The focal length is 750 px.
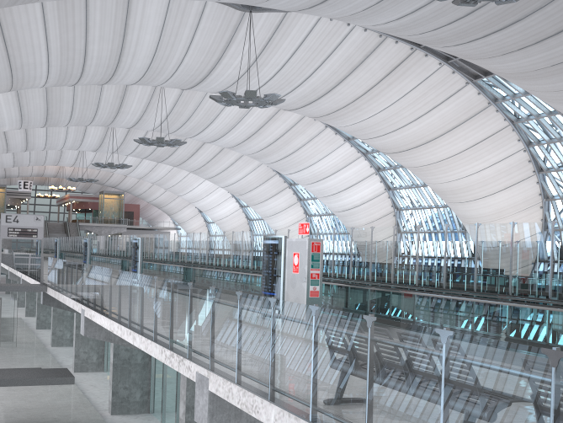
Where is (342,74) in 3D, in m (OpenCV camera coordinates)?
(3.65, -8.27, 46.00)

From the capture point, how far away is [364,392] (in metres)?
5.85

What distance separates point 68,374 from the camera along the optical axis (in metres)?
20.3

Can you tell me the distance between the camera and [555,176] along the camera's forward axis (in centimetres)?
5057

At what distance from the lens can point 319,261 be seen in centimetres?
1490

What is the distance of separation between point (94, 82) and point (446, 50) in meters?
21.1

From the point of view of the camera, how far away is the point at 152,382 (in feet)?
95.5

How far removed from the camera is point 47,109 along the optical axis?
58009mm

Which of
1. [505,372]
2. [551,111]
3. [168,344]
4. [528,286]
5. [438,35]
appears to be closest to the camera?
[505,372]

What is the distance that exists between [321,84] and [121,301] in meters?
34.4

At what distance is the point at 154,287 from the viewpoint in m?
12.1

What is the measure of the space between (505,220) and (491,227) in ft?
137

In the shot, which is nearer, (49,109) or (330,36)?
(330,36)

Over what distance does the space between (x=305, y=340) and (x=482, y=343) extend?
8.17 feet

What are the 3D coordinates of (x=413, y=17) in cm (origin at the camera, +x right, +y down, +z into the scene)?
(564, -829, 3278)

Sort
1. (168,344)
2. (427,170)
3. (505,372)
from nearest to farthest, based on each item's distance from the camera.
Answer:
(505,372) < (168,344) < (427,170)

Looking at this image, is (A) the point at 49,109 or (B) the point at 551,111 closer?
(B) the point at 551,111

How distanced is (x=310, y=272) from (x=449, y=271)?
2.84 meters

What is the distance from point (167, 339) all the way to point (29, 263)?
79.0 feet

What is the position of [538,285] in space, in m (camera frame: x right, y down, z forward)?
(4.37, 1.26, 12.92)

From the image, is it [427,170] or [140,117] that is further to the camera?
[140,117]

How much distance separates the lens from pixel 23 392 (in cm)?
3168

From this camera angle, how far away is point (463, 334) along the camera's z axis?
4.79m
